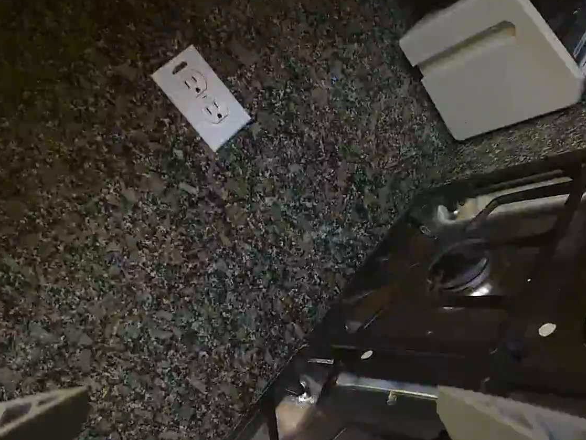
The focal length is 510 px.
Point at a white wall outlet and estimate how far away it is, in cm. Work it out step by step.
Pixel: (201, 95)
Edge pixels: (170, 59), (233, 137)
Size in pixels = √((233 − 170)² + (137 − 59)²) = 100 px
True size ≈ 11.4 cm
Distance from the camera = focal length × true size ÷ size in pixels = 510 × 11.4 ÷ 100 = 58.1 cm
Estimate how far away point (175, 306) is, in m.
0.562
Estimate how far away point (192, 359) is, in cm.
56.7
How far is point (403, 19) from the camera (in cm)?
76.2
